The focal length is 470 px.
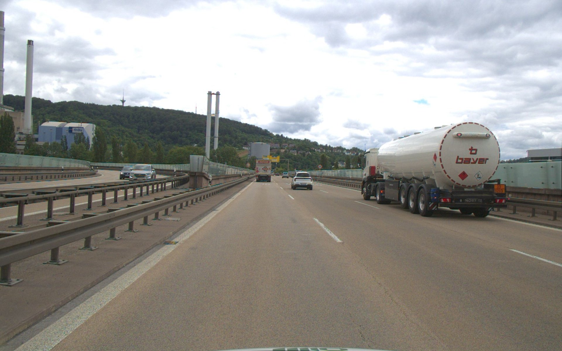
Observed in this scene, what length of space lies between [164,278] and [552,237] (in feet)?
33.3

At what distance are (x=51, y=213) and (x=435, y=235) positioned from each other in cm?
1003

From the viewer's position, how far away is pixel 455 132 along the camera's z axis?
16.4m

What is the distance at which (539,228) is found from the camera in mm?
14449

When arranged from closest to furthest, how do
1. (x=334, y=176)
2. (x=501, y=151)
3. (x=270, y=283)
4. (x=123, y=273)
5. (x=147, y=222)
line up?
(x=270, y=283), (x=123, y=273), (x=147, y=222), (x=501, y=151), (x=334, y=176)

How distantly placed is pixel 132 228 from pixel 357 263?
5713 millimetres

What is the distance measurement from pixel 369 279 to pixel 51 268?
461 centimetres

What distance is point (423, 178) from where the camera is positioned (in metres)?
19.2

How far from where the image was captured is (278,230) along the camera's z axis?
12.6 meters

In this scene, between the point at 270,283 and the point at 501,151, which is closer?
the point at 270,283

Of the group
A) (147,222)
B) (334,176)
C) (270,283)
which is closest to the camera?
(270,283)

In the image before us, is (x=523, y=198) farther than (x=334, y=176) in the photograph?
No

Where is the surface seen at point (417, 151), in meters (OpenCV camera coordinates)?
(5.40, -0.83, 19.35)

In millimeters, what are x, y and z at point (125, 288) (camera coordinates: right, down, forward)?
(-2111, 1455, 6220)

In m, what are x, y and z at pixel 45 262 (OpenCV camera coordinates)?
(-3.62, 1.29, 7.14)

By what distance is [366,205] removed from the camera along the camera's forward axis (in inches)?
933

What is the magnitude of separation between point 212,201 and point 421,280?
673 inches

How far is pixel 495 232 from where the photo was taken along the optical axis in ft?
42.6

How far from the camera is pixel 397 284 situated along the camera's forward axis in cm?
657

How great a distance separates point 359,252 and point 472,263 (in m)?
2.05

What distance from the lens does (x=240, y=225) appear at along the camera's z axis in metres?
13.6

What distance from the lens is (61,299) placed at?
5338 millimetres

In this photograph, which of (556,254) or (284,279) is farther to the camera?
(556,254)
